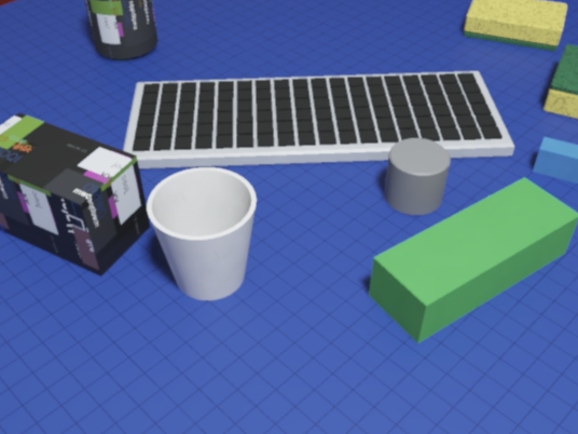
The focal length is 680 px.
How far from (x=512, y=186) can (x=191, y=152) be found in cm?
27.8

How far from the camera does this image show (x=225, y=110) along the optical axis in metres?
0.66

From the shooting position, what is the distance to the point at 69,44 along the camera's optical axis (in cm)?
79.3

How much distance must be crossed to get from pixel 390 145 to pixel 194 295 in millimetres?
238

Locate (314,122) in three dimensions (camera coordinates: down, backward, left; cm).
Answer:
(-9.0, -65.2, -2.4)

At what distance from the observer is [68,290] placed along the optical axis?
0.51m

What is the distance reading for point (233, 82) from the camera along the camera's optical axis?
69.9 centimetres

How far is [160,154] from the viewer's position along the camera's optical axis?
61.6 cm

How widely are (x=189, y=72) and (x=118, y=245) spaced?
282 mm

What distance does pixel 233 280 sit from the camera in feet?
1.64

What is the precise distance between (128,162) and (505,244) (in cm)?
28.2

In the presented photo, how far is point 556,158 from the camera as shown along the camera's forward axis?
60.1cm

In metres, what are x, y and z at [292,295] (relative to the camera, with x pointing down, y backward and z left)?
(0.059, -0.511, -0.003)

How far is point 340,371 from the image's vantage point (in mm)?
461

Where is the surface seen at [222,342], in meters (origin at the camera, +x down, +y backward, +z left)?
(0.089, -0.478, 0.047)

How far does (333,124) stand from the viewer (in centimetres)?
64.4

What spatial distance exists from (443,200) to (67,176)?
0.31m
